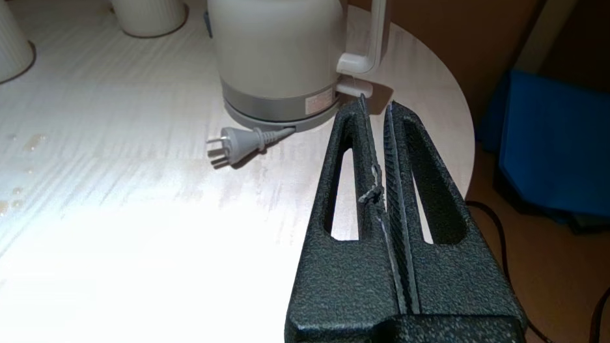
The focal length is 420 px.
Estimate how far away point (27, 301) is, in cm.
31.6
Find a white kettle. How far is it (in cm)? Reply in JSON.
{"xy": [284, 17], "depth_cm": 36.1}
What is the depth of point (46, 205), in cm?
38.1
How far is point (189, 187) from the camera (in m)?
0.40
